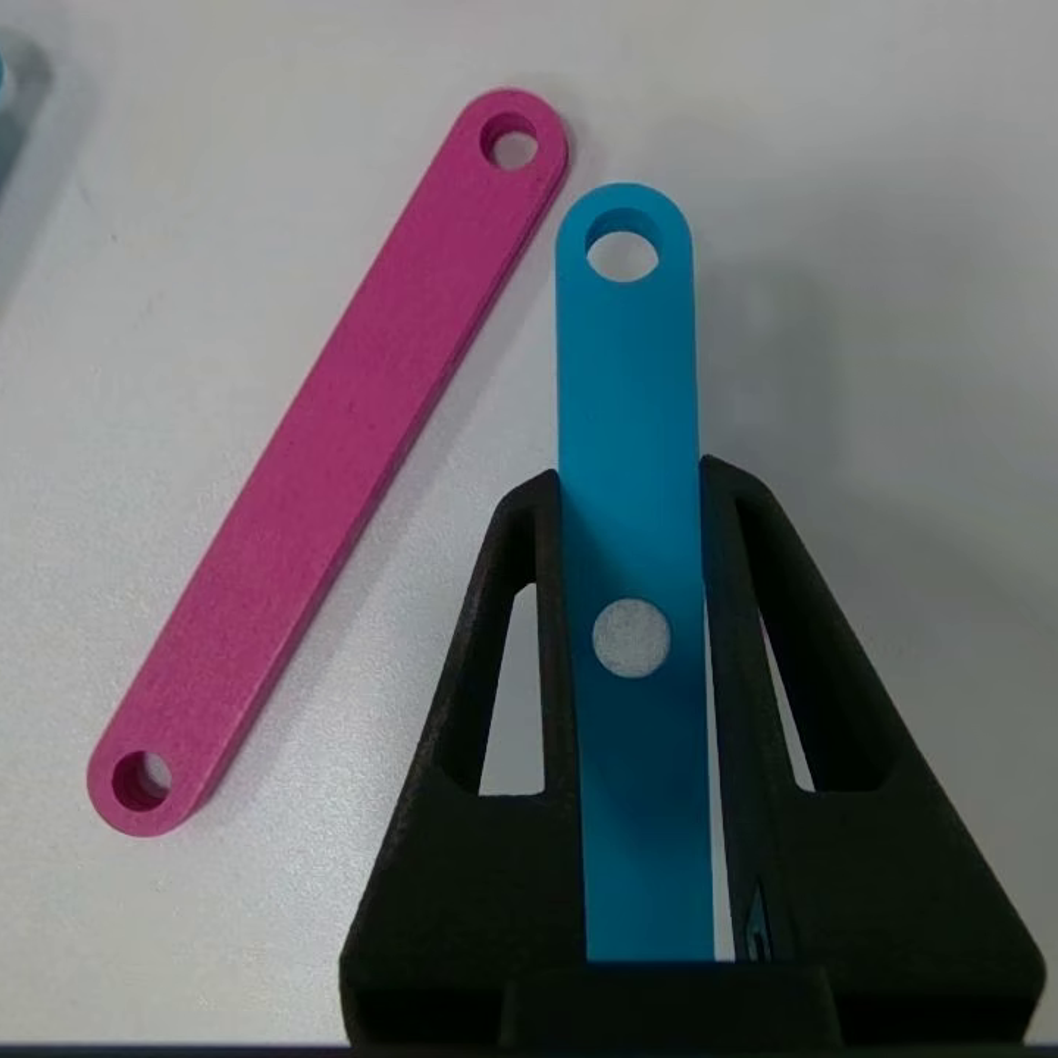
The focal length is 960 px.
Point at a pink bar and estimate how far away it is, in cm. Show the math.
Pixel: (479, 203)
Edge pixels: (118, 829), (538, 99)
Size in pixels = √((538 − 118)² + (829 − 99)²) = 842 px
Real size ≈ 12.7 cm
Depth = focal length × real size ÷ size in pixels = 960 × 12.7 ÷ 842 = 14.5 cm
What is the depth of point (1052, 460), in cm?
14.9
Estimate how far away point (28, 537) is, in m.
0.15
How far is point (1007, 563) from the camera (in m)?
0.15
